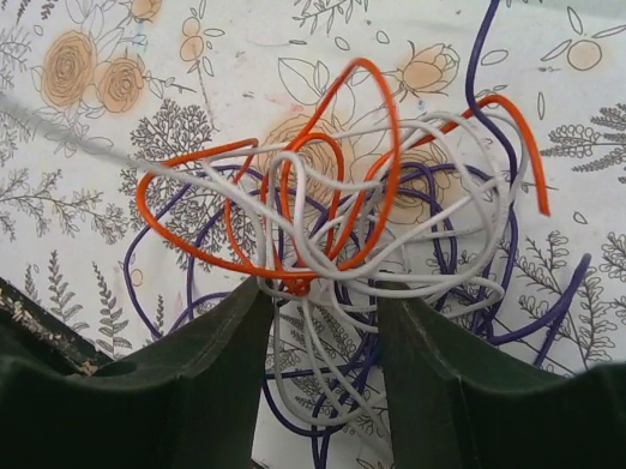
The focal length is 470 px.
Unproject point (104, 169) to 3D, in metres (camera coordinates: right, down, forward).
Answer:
(-0.097, -0.030, 0.221)

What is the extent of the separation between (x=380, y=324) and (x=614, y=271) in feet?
0.221

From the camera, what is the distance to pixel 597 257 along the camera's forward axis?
5.14 inches

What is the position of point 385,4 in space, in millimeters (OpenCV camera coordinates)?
(26, -82, 164)

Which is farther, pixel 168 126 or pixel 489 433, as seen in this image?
pixel 168 126

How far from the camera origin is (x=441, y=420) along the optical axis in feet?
0.218

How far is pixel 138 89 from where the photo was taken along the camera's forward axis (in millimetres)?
215

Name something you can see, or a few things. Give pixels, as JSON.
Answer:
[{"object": "cables", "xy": [330, 217]}]

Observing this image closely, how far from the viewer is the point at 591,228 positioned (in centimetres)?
13.2

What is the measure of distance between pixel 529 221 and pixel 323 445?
0.102m

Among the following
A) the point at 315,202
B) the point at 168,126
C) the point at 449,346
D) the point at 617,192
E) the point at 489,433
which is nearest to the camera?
the point at 489,433

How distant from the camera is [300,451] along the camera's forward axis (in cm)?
16.8

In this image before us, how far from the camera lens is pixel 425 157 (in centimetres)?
15.4

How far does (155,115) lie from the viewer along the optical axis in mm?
209

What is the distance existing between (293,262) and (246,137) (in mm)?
55

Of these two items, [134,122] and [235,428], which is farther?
[134,122]

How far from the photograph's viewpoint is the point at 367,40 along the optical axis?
16.6 centimetres

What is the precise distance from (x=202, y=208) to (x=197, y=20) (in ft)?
0.269
